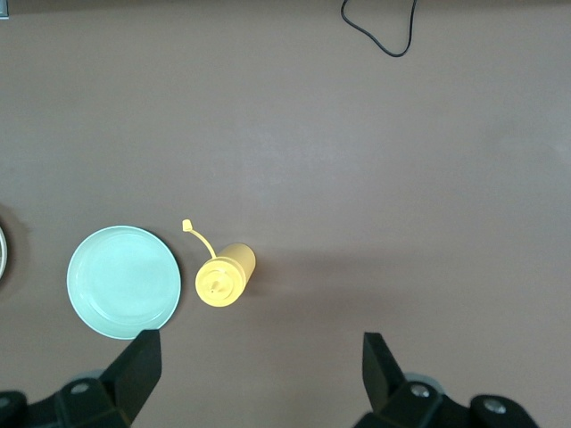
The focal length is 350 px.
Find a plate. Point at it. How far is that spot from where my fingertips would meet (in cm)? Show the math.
Where the fingertips would meet: at (264, 341), depth ≈ 16.4 cm
Plate: at (123, 275), depth ≈ 60.8 cm
Ahead = object depth - fingertip depth = 60.8 - 16.4 = 44.4 cm
Right of the fingertips ≈ -27.9 cm
Down from the fingertips ≈ 4.7 cm
Distance = √(ahead² + right² + down²) = √(44.4² + (-27.9)² + 4.7²) = 52.6 cm
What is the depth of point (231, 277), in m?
0.438
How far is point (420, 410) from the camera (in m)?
0.096
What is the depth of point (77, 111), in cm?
60.2
